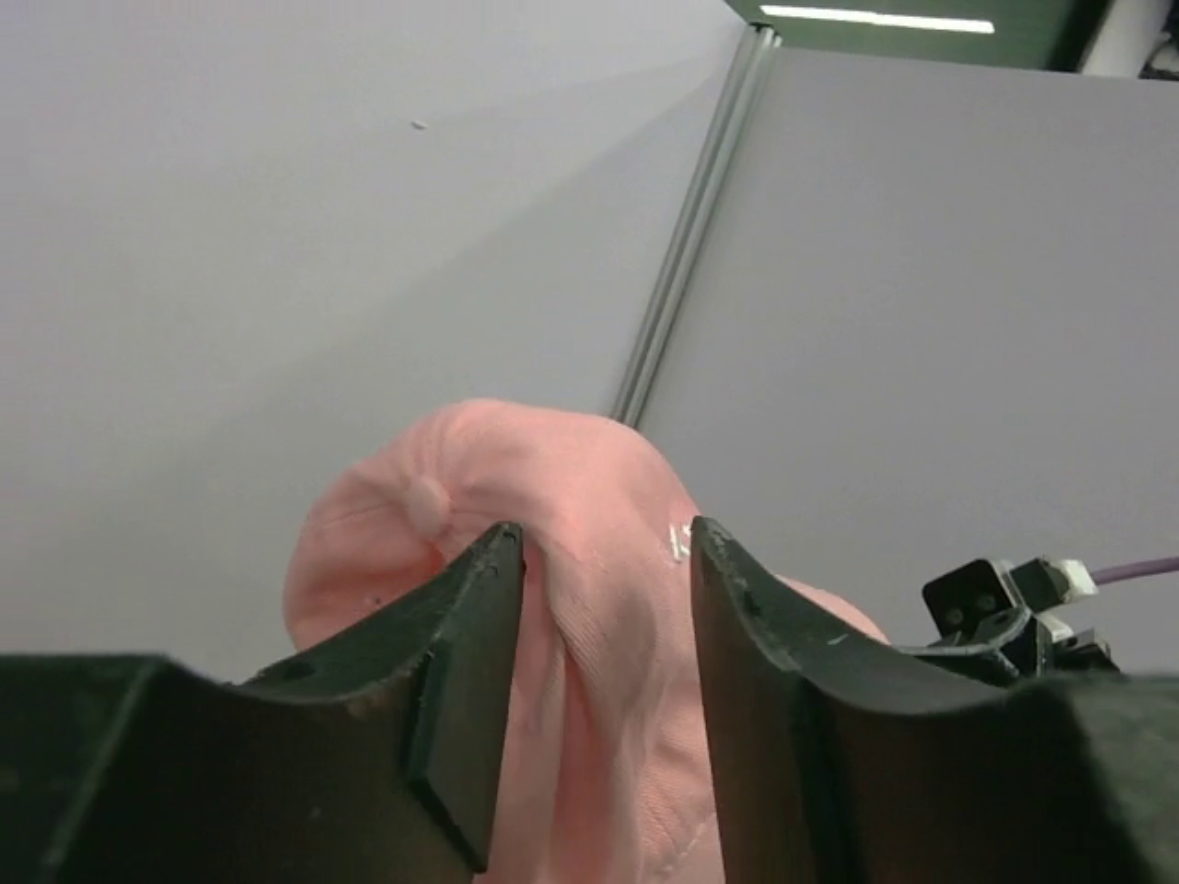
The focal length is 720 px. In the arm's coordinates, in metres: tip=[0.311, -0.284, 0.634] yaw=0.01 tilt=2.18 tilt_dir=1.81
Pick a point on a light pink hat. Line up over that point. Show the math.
Light pink hat: at (603, 781)
Where the gripper would land: (576, 618)
Gap right in the picture ~ 0.017 m
Gap up in the picture ~ -0.003 m
Picture right, in the arm's axes = (cos(yaw), sin(yaw)) = (cos(0.01), sin(0.01)) = (1.000, 0.010)
Picture up, in the arm's axes = (-sin(yaw), cos(yaw)) = (-0.010, 1.000)
Move = gap right * picture right + gap up * picture up = 0.017 * (1.000, 0.010) + (-0.003) * (-0.010, 1.000) = (0.017, -0.003) m
Target = tip + move = (0.311, -0.284) + (0.017, -0.003) = (0.328, -0.287) m
Distance to move = sqrt(0.017**2 + (-0.003)**2) = 0.017 m
Already lined up (within 0.02 m)? 0.017 < 0.02, so yes
